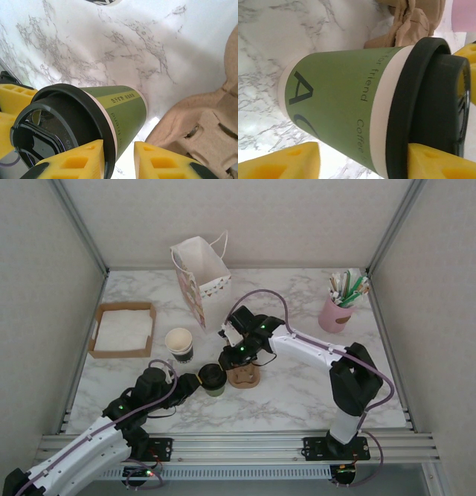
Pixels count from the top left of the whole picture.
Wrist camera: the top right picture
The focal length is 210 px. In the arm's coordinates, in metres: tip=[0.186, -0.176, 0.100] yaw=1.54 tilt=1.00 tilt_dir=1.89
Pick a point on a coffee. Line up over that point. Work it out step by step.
Coffee: at (340, 100)
Going straight down, the gripper lands at: (363, 153)
Error right in the image ≈ 0.008 m, ignoring height (the point only appears left of the landing spot because of the viewpoint)
Error up in the image ≈ 0.019 m
Image right, in the arm's axes = (cos(yaw), sin(yaw)) = (cos(1.54), sin(1.54)) = (0.031, 1.000)
Image up, in the arm's axes = (-sin(yaw), cos(yaw)) = (-1.000, 0.031)
Move = error right · image right + error up · image up = 0.008 · (0.031, 1.000) + 0.019 · (-1.000, 0.031) = (-0.019, 0.009) m
New position = tip + move = (0.186, -0.176) + (-0.019, 0.009) = (0.167, -0.167) m
Distance to move = √((-0.019)² + 0.009²) = 0.021 m
Lined up before the move (within 0.02 m)? 0.021 ≥ 0.02, so no
